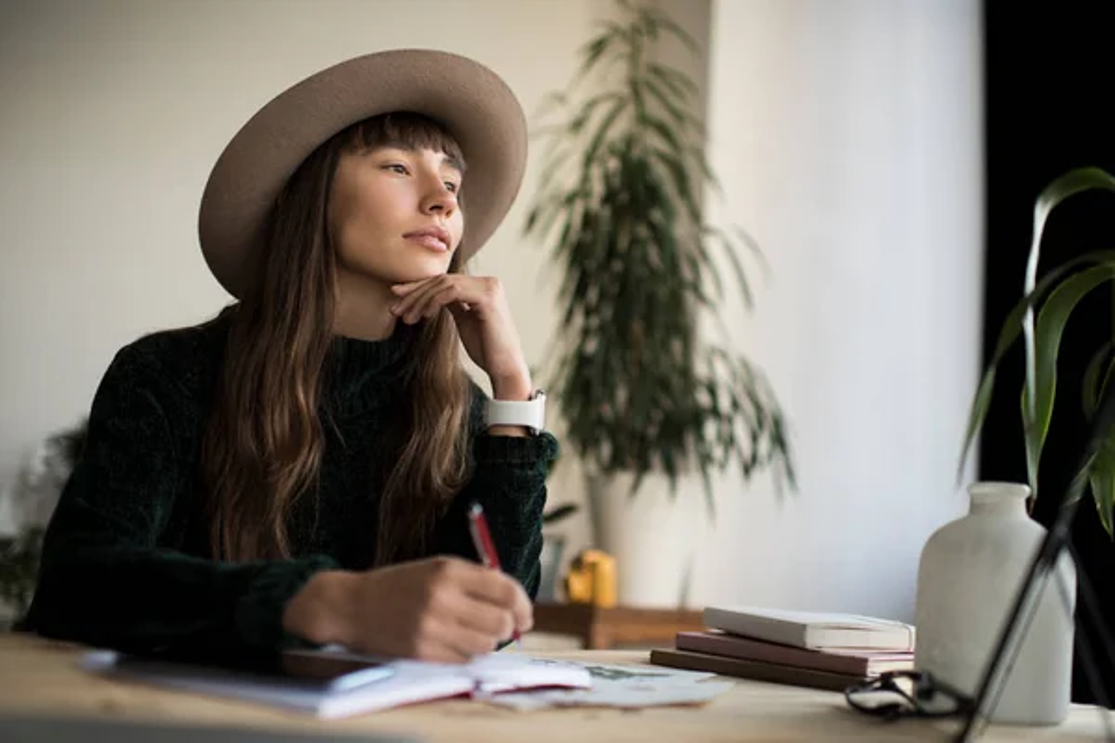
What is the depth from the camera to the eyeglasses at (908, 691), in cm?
98.5
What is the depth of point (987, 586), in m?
1.004
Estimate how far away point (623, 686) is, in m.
0.974
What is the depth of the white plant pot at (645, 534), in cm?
337.7
